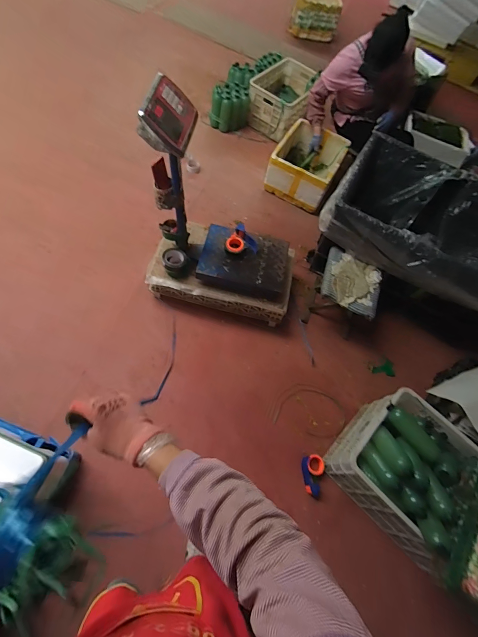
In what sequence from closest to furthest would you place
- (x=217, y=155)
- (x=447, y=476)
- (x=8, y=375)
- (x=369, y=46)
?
(x=447, y=476)
(x=8, y=375)
(x=369, y=46)
(x=217, y=155)

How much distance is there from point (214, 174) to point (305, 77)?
41.06 inches

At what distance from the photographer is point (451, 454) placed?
1280 millimetres

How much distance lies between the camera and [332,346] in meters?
1.704

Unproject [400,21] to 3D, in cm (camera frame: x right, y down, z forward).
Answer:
(70.8, -130.4, 139.7)

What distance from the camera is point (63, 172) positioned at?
2.052 m

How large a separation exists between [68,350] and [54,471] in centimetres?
51.6

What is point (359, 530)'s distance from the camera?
49.14 inches

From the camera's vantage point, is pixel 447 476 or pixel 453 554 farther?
pixel 447 476

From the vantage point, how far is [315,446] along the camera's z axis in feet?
4.786

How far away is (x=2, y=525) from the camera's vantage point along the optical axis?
1.133 ft

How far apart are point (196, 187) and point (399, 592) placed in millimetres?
2138

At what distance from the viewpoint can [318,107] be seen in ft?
6.161

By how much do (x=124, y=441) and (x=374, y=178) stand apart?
1.787m

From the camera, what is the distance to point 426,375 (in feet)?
5.033

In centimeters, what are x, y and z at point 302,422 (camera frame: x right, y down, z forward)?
(29.5, 48.6, 148.0)

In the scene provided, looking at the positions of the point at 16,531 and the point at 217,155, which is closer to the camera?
the point at 16,531

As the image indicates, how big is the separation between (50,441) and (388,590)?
1315mm

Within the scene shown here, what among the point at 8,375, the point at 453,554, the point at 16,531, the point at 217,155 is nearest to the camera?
the point at 16,531

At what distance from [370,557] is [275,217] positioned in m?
1.686

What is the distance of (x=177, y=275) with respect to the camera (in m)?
1.463

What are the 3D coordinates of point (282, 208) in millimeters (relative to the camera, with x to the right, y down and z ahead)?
(264, -674, 1939)

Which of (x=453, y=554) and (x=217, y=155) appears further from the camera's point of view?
(x=217, y=155)
